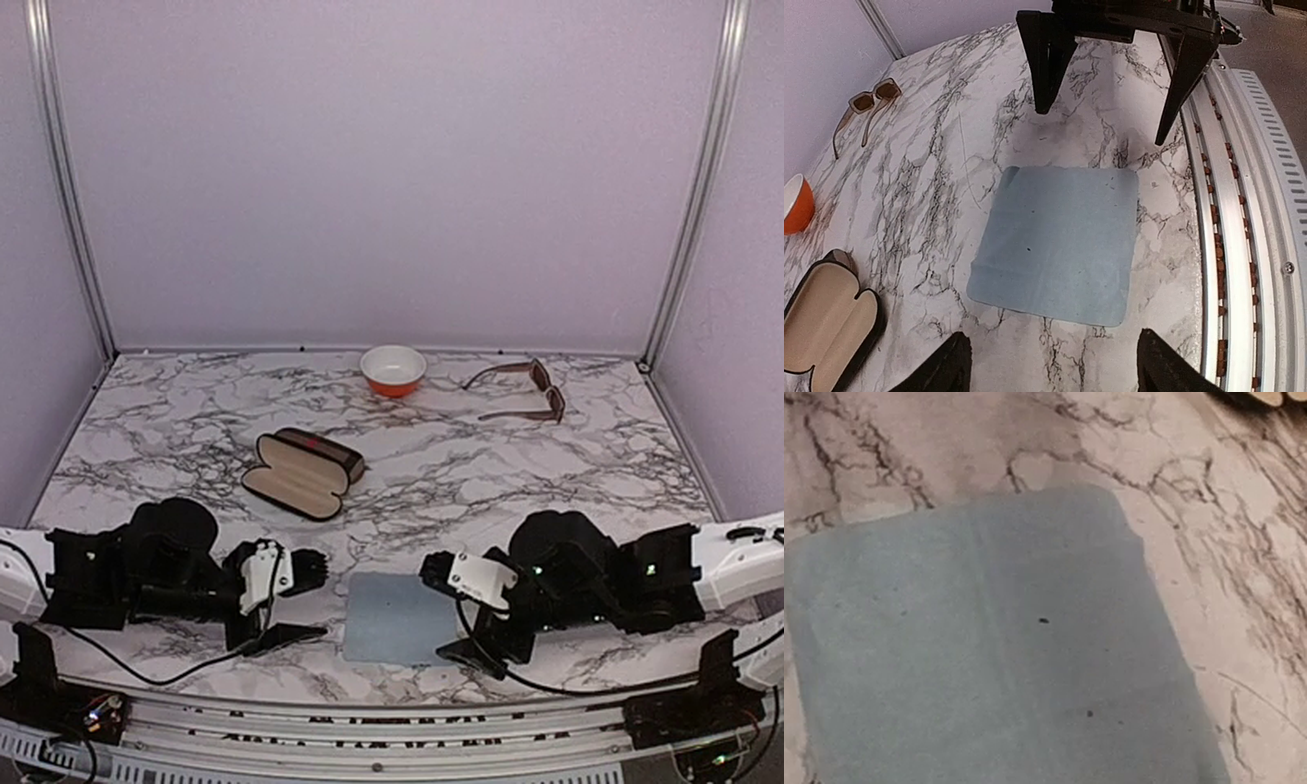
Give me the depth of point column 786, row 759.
~5.8 in
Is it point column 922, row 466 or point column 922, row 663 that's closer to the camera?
point column 922, row 663
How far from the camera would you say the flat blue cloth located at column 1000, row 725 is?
~6.7 in
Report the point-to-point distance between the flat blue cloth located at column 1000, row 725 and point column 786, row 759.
~2.7 in
